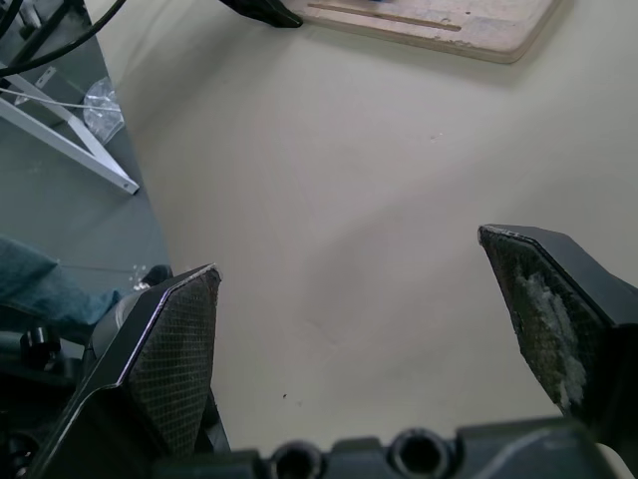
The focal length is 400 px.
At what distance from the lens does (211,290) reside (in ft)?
0.320

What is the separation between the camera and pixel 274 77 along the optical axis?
245mm

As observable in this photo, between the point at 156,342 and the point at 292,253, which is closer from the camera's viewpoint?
the point at 156,342

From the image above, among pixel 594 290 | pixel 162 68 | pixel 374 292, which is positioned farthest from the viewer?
pixel 162 68

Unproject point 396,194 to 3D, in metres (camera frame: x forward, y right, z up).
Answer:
(0.171, 0.036, 0.020)

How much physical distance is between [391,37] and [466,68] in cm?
4.9

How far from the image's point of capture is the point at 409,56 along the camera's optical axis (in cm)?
19.8

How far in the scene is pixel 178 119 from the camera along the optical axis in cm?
27.8

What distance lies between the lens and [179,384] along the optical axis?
7.2cm

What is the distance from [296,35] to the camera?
254 millimetres

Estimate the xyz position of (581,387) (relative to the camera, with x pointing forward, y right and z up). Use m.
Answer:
(0.064, 0.044, -0.024)

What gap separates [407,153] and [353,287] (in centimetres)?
6.6

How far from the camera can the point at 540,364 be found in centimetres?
7.6

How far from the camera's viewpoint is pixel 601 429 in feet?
0.205

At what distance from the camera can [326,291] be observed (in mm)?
166

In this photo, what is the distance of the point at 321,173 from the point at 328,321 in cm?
7.4

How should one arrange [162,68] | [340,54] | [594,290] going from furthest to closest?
[162,68], [340,54], [594,290]

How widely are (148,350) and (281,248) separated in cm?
12.3

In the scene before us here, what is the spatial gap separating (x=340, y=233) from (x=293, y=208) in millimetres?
32

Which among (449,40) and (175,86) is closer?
(449,40)

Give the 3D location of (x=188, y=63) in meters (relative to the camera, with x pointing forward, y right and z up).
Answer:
(0.299, -0.096, 0.135)

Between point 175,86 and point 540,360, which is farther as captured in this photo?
point 175,86

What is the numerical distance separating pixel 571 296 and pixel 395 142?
131 millimetres
